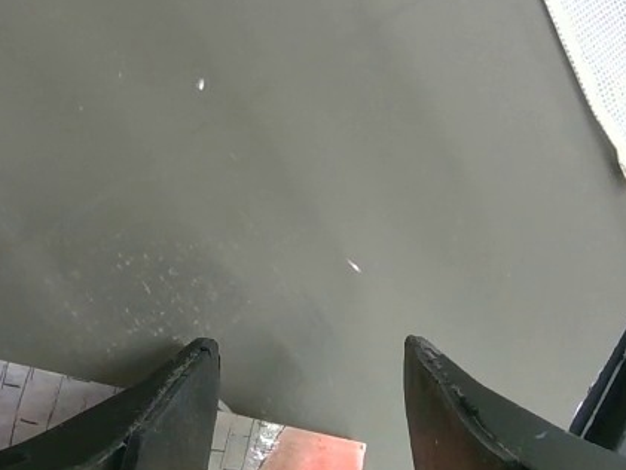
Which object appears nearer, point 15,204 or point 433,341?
point 15,204

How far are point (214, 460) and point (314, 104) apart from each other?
0.363ft

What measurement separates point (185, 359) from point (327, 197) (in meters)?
0.079

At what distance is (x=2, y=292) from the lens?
0.421 ft

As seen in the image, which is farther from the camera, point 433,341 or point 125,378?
point 433,341

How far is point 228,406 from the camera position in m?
0.156

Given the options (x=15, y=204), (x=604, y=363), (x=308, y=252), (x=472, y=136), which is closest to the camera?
(x=15, y=204)

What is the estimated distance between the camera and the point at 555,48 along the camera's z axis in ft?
0.899

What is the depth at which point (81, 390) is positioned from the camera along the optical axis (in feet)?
0.422

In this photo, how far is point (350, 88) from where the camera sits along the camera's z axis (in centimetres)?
19.7

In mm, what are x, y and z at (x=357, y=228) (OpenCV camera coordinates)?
(14, -2, 191)

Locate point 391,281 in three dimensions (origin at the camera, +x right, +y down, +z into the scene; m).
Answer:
(0.027, 0.016, 0.197)

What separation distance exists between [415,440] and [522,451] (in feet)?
0.185

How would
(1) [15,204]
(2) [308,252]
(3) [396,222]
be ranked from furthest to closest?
(3) [396,222] → (2) [308,252] → (1) [15,204]

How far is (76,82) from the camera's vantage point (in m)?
0.145

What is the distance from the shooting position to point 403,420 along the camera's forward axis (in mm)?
191

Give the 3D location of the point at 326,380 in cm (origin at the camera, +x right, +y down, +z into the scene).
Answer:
(0.4, 4.5, 17.6)

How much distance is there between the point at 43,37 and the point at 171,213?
0.170 feet

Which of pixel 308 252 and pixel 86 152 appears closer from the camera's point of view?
pixel 86 152

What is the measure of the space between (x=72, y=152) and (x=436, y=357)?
0.099 m

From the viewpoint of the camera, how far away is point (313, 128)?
0.611ft

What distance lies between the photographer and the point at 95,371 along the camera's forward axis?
0.451ft

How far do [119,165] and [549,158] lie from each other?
191 mm
